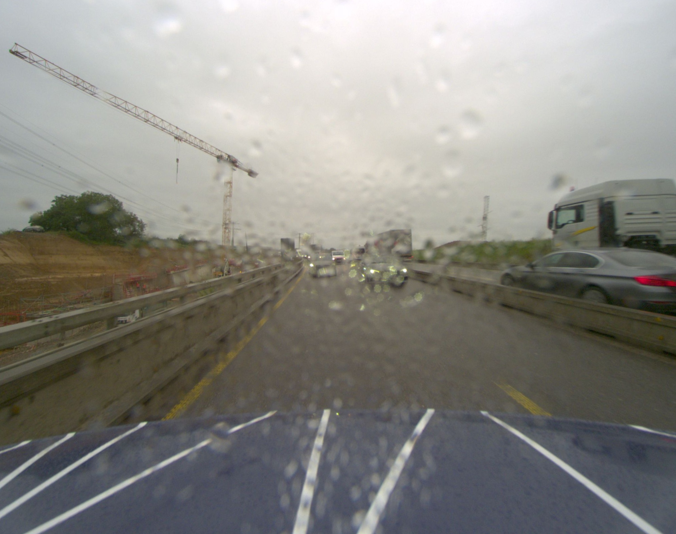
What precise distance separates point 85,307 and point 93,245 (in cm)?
4684

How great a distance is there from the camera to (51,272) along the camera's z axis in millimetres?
64057

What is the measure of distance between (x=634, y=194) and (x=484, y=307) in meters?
5.09

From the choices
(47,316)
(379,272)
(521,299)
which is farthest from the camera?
(47,316)

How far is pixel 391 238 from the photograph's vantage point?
36.4m

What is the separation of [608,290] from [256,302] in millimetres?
7984

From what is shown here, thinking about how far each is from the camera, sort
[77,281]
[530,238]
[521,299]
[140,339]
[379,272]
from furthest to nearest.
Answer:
[77,281] → [530,238] → [379,272] → [521,299] → [140,339]

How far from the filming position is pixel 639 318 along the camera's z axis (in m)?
5.67

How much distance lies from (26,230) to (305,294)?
10028 cm

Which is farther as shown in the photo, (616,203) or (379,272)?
(379,272)

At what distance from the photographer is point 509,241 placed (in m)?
37.7

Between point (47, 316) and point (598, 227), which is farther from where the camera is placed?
point (47, 316)

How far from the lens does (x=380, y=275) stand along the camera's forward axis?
13.8 m

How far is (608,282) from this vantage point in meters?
6.32

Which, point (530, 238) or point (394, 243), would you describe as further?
point (530, 238)

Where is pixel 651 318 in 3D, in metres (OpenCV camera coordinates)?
(5.38, 0.88, 5.51)

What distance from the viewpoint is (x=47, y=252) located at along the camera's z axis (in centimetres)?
6819

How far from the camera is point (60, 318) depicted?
4031cm

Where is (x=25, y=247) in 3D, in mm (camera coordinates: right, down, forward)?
(-65870, -4107, 62042)

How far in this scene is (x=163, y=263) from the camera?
77412mm

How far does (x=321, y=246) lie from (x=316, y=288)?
144 feet

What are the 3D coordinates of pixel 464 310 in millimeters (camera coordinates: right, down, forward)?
(3323, 1156, 8307)

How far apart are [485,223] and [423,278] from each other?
51.7 m
